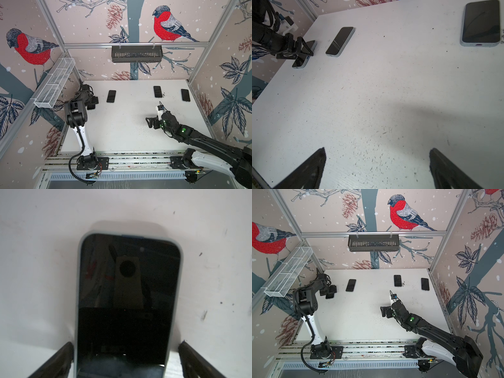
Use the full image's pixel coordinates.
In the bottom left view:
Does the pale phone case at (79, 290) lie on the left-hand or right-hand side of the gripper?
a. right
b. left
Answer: b
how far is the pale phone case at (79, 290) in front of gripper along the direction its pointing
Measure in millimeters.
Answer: 10 mm
